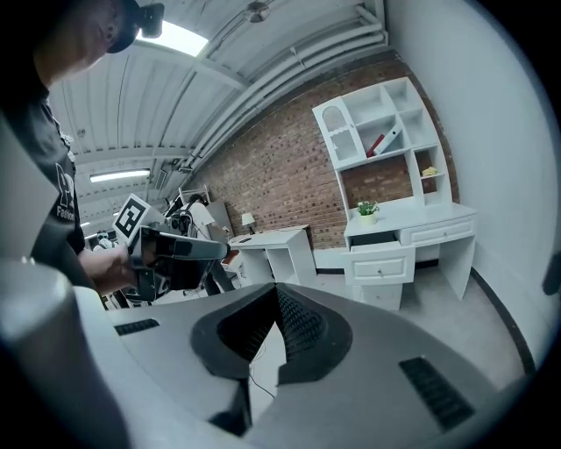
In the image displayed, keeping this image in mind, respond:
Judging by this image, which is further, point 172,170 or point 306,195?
point 172,170

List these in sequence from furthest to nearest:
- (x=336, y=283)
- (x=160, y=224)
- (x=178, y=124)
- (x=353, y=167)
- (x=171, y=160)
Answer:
(x=171, y=160), (x=178, y=124), (x=336, y=283), (x=353, y=167), (x=160, y=224)

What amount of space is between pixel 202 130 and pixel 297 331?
3.070m

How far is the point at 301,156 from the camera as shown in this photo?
154.8 centimetres

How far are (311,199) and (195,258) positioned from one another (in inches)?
62.02

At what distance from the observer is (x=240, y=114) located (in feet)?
5.212

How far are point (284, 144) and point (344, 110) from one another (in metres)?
0.879

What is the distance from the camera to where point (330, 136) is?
1.045 m

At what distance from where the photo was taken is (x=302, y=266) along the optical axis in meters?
1.441

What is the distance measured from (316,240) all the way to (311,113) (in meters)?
1.614

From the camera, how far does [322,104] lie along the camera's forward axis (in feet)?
3.247

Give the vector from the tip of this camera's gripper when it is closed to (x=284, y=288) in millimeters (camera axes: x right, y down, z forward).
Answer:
(12, 3, -9)

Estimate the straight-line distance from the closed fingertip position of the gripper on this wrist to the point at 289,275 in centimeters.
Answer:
179.4

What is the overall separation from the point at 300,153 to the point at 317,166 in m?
0.279

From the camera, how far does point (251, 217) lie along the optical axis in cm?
215.0

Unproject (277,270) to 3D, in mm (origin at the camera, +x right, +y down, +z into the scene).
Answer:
(-6, 641, 1549)

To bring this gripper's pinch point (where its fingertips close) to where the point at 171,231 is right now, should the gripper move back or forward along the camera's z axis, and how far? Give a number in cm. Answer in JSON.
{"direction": "forward", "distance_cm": 9.4}

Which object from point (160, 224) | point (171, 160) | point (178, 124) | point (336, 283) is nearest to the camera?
point (160, 224)

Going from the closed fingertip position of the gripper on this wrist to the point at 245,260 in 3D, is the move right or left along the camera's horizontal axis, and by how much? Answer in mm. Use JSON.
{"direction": "left", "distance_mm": 437}

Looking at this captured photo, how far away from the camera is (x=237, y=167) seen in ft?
7.110

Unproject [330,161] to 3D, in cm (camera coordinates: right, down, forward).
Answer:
(59.4, -64.0, 138.8)

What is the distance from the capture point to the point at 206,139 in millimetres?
1884

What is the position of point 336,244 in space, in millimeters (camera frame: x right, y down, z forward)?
(732, 330, 1568)

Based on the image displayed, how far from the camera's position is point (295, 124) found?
1476 millimetres

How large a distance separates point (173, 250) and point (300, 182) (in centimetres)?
163.3

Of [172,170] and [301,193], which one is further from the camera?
[172,170]

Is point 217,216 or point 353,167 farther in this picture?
point 217,216
